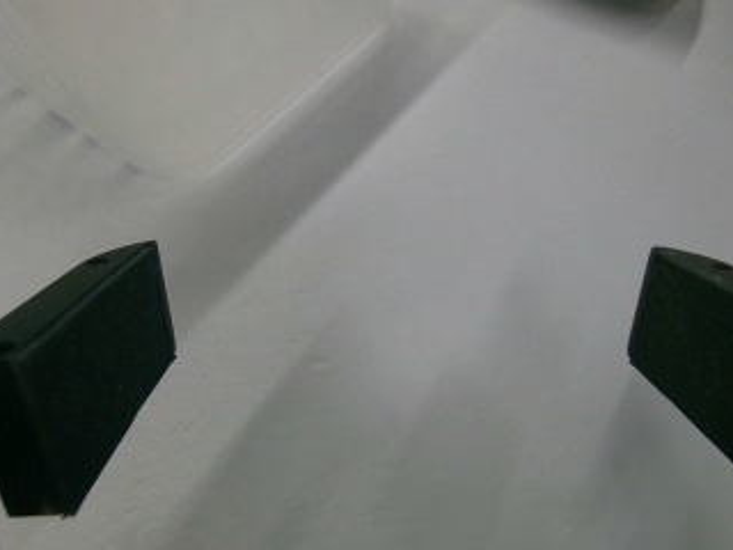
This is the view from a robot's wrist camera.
Of the spot at (342, 264) and the spot at (672, 285), the one with the larger depth is the spot at (342, 264).
The Euclidean distance from the spot at (644, 496) to the spot at (731, 289) measures 0.060 metres.
Of the two, the spot at (644, 496) and the spot at (731, 289), the one nearest the camera is the spot at (731, 289).
Judging by eye, the spot at (647, 179) is 0.156 metres from the camera.
The depth of the spot at (660, 470) is 0.112 metres.
Relative to the camera, the spot at (727, 260) sits at a depth of 0.139 metres.
